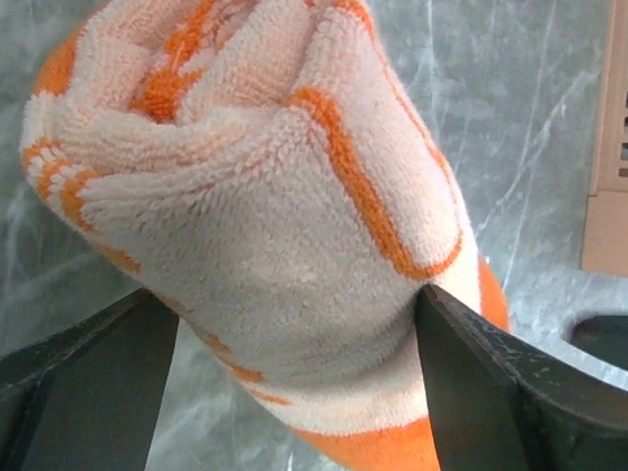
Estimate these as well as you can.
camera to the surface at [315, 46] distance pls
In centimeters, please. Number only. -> 10.1
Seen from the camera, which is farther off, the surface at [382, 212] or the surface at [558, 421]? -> surface at [382, 212]
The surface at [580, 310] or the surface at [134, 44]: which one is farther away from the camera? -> surface at [580, 310]
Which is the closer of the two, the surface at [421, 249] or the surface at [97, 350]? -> surface at [97, 350]
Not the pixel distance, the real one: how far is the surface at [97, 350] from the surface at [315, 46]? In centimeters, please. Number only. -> 6.6
